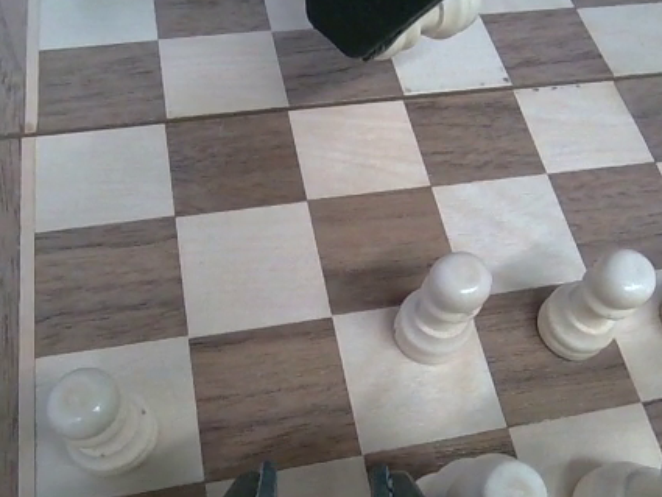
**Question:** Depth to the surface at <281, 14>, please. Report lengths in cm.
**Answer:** 17.6 centimeters

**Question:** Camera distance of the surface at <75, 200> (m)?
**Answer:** 0.139 meters

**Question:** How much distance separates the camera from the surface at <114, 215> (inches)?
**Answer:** 5.5 inches

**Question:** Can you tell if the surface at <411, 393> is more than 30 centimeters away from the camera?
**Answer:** no

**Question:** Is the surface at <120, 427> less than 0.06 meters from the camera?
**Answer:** no

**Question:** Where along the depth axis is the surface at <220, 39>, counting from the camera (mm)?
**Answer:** 169 millimeters

